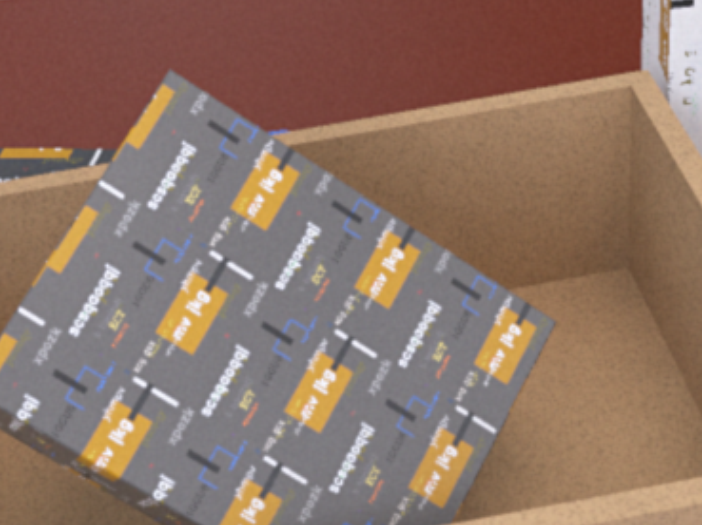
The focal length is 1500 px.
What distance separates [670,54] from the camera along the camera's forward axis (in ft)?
2.50

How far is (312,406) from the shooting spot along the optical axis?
611 millimetres

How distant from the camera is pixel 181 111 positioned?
62.1 cm

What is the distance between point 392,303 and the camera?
0.63 metres

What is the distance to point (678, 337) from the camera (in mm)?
761
